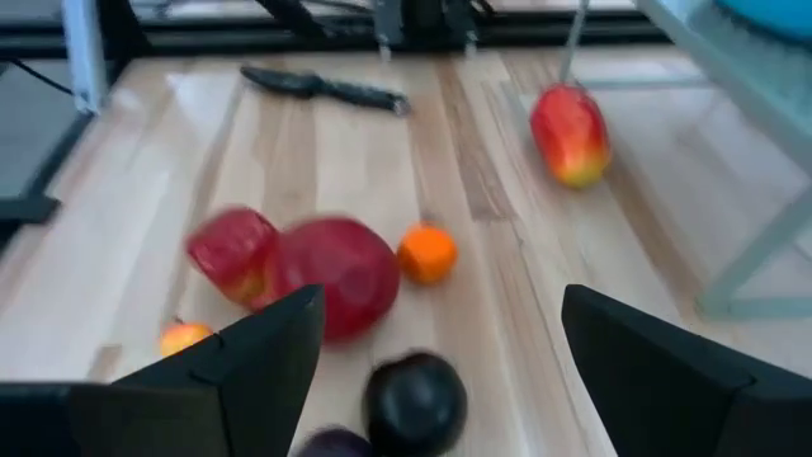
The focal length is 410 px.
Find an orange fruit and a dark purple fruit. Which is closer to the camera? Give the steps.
Orange fruit: at (426, 249), depth ≈ 28.6 cm
Dark purple fruit: at (415, 397), depth ≈ 20.7 cm
Comparison: 20.7 < 28.6
Closer to the camera: dark purple fruit
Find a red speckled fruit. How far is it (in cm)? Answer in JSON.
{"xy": [567, 126], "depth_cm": 35.1}
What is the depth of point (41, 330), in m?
0.272
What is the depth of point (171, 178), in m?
0.367
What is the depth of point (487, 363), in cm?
26.5
